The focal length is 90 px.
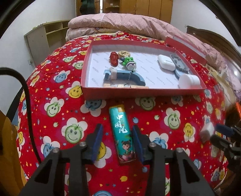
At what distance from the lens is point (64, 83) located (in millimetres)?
159

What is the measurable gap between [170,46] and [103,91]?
1.765 feet

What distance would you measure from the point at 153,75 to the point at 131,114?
0.107 meters

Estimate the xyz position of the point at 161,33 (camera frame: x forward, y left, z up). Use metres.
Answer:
(0.537, -0.374, 0.576)

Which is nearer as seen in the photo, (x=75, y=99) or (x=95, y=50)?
(x=75, y=99)

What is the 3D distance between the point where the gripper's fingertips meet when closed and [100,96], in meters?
0.051

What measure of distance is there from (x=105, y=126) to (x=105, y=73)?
0.086 m

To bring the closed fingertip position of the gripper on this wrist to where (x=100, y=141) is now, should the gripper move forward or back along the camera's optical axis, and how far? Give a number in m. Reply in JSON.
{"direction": "back", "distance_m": 0.031}

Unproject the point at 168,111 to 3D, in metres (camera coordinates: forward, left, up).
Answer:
(0.143, -0.091, -0.014)

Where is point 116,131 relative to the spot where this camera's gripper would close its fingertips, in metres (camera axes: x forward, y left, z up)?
(-0.017, 0.000, -0.001)

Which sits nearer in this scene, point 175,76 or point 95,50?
point 175,76

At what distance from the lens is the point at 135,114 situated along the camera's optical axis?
0.137 metres

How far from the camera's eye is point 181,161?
49 millimetres

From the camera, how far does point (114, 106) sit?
0.133 meters

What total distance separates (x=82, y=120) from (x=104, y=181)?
9.2 cm

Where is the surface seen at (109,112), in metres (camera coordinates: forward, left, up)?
(0.137, 0.011, -0.014)

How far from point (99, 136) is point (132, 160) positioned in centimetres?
5.0

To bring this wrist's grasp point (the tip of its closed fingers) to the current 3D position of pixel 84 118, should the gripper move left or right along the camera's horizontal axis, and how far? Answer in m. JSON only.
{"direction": "left", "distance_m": 0.047}

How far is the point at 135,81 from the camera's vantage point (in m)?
0.161

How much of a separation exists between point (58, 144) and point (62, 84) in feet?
0.375

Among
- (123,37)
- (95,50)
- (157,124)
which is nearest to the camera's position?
(157,124)

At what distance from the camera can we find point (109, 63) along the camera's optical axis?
19.3 centimetres

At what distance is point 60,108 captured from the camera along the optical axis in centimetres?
13.4

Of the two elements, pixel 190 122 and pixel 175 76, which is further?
pixel 175 76

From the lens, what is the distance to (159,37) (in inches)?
22.76

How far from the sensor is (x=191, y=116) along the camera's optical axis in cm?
14.0

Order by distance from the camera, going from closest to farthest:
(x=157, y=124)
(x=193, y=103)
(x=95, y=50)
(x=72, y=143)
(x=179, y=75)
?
(x=72, y=143)
(x=157, y=124)
(x=193, y=103)
(x=179, y=75)
(x=95, y=50)
